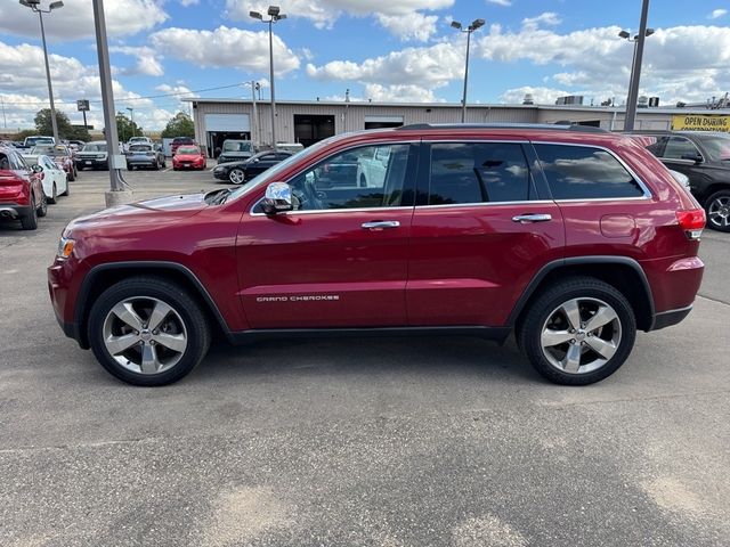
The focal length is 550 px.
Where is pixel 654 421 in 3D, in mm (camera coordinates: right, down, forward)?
(1814, 927, 3432)

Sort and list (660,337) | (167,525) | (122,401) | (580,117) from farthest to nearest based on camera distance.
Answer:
1. (580,117)
2. (660,337)
3. (122,401)
4. (167,525)

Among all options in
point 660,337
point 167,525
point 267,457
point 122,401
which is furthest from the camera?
point 660,337

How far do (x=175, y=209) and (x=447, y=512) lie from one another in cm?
263

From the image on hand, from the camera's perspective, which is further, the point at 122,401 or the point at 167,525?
the point at 122,401

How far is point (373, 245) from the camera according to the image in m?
3.60

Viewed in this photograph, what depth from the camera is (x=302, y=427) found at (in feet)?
10.9

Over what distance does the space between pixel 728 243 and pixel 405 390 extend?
27.8ft

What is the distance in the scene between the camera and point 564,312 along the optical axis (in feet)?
12.5

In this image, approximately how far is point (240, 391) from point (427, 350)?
159 centimetres

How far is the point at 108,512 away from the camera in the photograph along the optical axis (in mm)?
2570

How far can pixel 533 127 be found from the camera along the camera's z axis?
3.93 meters

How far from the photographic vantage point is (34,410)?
11.5 feet

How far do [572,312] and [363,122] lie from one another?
4385cm

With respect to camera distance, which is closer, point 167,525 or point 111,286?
point 167,525

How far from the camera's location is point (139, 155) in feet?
105

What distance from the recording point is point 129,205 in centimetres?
420

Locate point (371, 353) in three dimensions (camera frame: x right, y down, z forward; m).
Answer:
(0.05, 0.66, 4.47)

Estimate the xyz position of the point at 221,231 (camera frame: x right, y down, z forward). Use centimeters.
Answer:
(-93, -27, 357)

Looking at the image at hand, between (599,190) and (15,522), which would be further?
(599,190)

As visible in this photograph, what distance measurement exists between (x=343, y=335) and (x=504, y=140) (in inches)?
68.8

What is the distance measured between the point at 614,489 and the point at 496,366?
155 centimetres

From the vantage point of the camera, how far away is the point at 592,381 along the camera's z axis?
12.8ft
